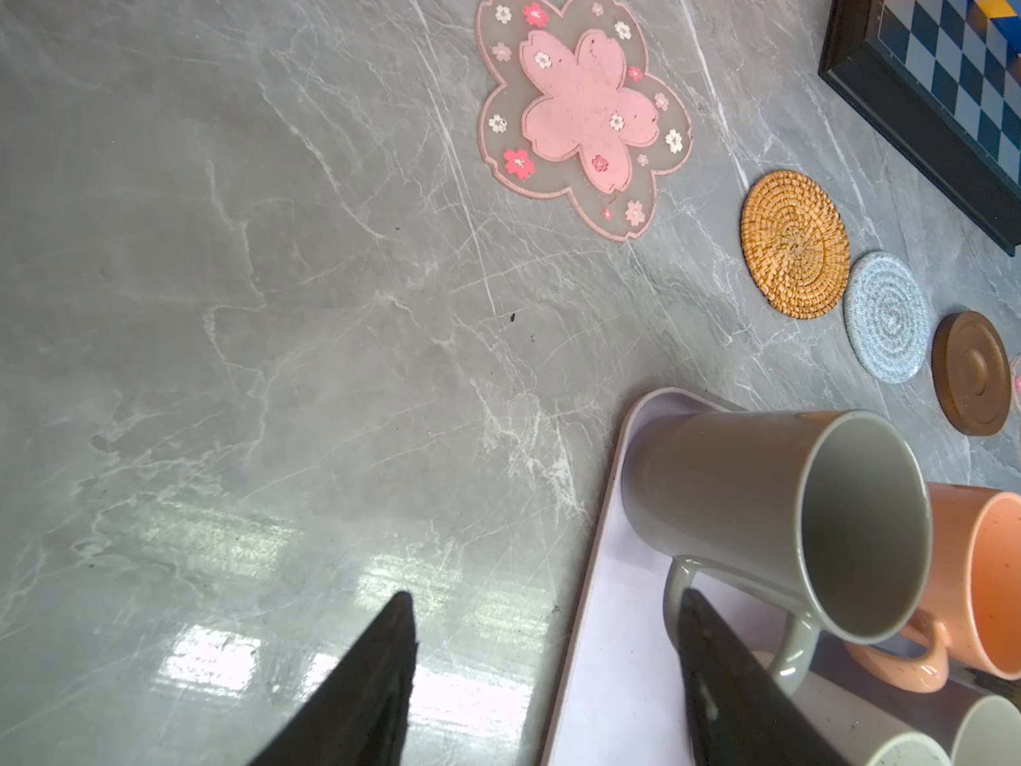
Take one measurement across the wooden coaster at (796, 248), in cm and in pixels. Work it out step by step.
True size ≈ 10.7 cm
Opposite edges: (768, 175), (822, 314)
Apparent size = √((822 - 768)² + (314 - 175)²) = 149 px
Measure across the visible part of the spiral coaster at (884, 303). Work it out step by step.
True size ≈ 10.4 cm
Opposite edges: (887, 253), (887, 382)
Apparent size = 382 - 253 = 129 px
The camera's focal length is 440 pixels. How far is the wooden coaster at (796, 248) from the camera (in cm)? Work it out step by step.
Depth = focal length · true size / apparent size = 440 · 10.7 / 149 = 31.6 cm
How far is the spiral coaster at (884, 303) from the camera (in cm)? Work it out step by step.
Depth = focal length · true size / apparent size = 440 · 10.4 / 129 = 35.5 cm
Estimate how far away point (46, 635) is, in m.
0.162
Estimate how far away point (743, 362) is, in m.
0.308
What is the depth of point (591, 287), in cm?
26.6
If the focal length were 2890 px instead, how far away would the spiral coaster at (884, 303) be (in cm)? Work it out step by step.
Depth = focal length · true size / apparent size = 2890 · 10.4 / 129 = 233.0 cm
